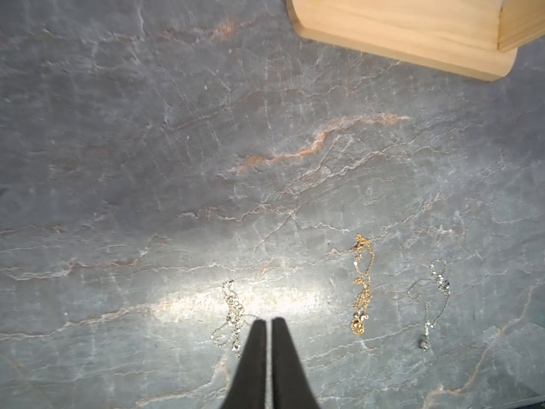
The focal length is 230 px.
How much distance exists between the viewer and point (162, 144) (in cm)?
17.4

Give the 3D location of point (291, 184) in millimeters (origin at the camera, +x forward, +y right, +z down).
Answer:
(204, 17, -17)

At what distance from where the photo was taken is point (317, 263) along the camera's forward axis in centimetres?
21.4

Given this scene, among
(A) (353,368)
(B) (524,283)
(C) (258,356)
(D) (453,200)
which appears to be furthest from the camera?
(B) (524,283)

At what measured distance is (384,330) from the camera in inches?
9.36

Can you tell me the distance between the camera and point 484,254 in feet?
0.883

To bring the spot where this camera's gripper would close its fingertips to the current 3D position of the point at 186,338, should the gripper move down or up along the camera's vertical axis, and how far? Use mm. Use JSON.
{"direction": "down", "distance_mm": 53}

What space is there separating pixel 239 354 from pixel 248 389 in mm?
158

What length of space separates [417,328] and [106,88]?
0.351m

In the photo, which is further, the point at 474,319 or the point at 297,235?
the point at 474,319

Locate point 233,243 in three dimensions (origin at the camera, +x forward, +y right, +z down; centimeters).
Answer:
(19.3, -3.3, 3.0)

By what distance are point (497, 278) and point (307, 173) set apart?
0.262 m

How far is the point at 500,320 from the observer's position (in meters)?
0.281

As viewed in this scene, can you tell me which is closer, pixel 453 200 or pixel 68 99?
pixel 68 99

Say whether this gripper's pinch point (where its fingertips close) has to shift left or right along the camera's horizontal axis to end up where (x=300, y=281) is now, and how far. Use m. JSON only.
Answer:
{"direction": "right", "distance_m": 0.028}

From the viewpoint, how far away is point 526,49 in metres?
0.272

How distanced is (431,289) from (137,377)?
28.7cm

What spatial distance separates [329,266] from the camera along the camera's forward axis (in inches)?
8.57

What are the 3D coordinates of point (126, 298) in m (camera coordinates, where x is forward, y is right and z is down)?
(0.173, -0.112, 0.068)

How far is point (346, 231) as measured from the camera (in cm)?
22.0

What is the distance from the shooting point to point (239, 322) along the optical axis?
197mm

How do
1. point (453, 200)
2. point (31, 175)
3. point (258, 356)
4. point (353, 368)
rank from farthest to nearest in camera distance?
point (453, 200) → point (353, 368) → point (31, 175) → point (258, 356)

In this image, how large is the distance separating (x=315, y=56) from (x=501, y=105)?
0.748 feet

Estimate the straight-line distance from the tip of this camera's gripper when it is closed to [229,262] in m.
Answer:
0.102

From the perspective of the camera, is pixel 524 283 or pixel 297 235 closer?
pixel 297 235

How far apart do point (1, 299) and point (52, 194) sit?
0.075 metres

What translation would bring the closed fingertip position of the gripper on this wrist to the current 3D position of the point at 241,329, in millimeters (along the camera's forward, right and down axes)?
(102, -24, 51)
